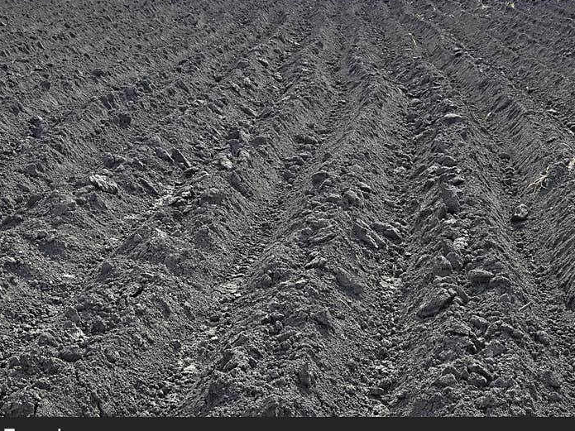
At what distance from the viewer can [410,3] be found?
78.3ft

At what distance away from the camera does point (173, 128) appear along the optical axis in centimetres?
1031

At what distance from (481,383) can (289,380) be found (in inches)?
43.5

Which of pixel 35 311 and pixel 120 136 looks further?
pixel 120 136

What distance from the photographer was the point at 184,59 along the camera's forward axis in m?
15.1

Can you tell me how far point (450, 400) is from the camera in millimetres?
4946

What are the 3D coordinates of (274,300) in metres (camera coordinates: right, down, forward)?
(-0.09, 0.58, 6.09)

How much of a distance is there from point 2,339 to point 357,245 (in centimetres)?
286

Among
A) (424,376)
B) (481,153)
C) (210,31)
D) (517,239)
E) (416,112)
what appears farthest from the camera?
(210,31)

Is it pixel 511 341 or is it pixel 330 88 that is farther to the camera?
pixel 330 88

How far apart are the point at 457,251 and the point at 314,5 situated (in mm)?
17382

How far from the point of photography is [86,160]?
9.67 meters

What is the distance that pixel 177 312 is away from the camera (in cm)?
622

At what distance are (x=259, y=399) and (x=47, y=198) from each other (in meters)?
3.82

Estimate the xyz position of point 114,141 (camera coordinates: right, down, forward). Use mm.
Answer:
(-2003, -853, 10296)

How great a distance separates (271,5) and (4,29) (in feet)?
25.3

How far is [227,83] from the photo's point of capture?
12.5 m

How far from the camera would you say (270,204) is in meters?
8.41

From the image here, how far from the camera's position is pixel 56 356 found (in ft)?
18.0

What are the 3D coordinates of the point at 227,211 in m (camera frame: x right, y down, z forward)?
(-0.54, -0.04, 7.97)

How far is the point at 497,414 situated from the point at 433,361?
0.64 meters

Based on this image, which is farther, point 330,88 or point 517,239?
point 330,88

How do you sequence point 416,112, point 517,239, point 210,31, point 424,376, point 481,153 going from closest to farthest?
point 424,376 → point 517,239 → point 481,153 → point 416,112 → point 210,31
